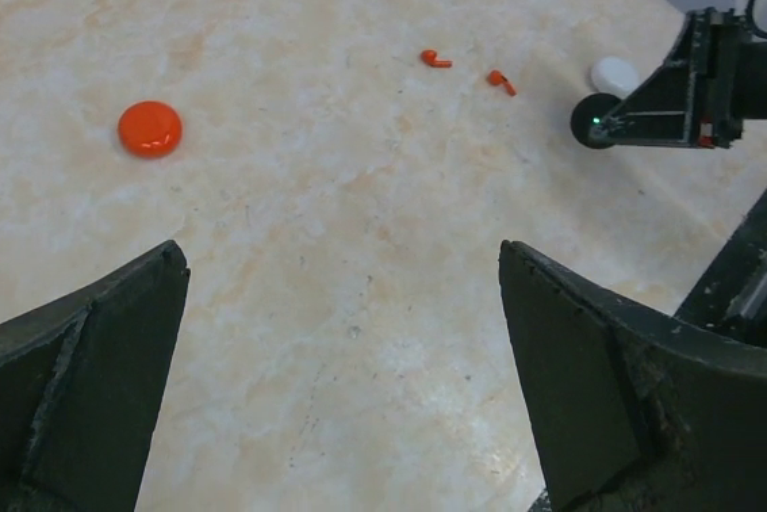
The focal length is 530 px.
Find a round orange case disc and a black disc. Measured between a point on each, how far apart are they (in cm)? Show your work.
Round orange case disc: at (149, 126), depth ~ 41.5 cm
Black disc: at (594, 106), depth ~ 46.5 cm
Gap across the image ~ 37.6 cm
Depth gap = 46.5 - 41.5 = 5.0 cm
Distance = sqrt(gap across the image**2 + depth gap**2) = sqrt(37.6**2 + 5.0**2) = 37.9 cm
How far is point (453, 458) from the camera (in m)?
0.358
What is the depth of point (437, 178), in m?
0.465
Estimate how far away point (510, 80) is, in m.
0.539
